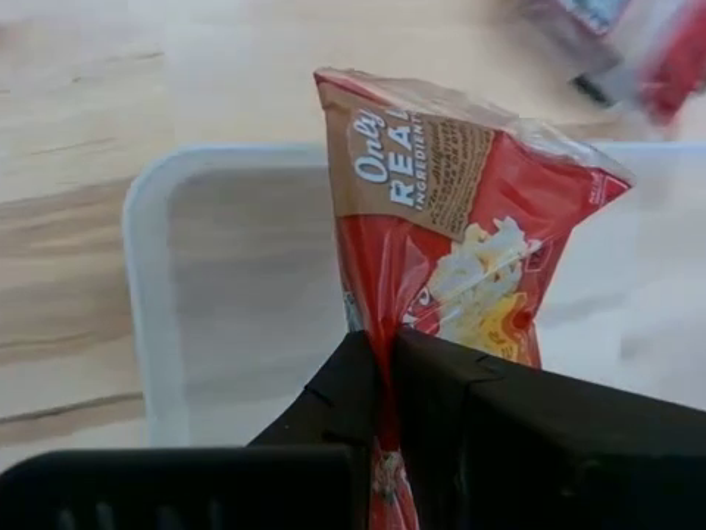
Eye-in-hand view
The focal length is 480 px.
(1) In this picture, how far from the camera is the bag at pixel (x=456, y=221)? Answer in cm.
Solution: 11.9 centimeters
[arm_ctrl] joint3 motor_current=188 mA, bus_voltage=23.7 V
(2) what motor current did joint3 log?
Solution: joint3 logged a motor current of 188 mA.
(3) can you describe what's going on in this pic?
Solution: a black gripper is holding a red and brown snack packet over a whitish, see-through plastic tub. the tub sits on a light wood-grain surface. some blurry red and clear packaging is lying in the top right corner.
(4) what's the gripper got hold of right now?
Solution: it's pinching a red and brown snack packet with a picture of popcorn on it.
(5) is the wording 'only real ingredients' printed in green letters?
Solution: no, the letters are white
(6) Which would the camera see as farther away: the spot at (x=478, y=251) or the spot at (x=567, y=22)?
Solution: the spot at (x=567, y=22)
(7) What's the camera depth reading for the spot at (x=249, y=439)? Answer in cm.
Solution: 21.2 centimeters
